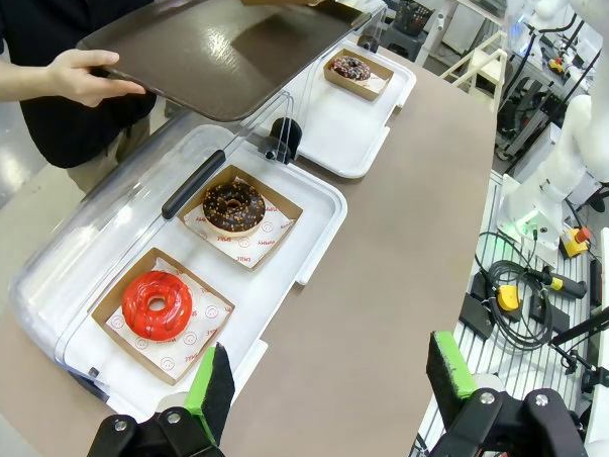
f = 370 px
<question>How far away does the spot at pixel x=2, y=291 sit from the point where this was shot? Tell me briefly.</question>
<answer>Looks like 1.166 m.</answer>
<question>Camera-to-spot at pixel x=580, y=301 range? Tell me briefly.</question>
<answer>Roughly 0.809 m from the viewpoint.</answer>
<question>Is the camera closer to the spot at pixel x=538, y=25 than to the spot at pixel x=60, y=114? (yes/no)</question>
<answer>no</answer>
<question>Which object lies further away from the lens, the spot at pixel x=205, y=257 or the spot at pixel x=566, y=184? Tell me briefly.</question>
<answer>It's the spot at pixel x=566, y=184.</answer>
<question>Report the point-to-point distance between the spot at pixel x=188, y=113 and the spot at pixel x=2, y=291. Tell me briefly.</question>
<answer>Best guess: 1.409 m.</answer>
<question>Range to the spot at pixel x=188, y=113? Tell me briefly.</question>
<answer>About 0.443 m.</answer>
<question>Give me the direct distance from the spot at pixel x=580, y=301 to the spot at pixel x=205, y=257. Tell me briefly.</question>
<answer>They're about 0.980 m apart.</answer>
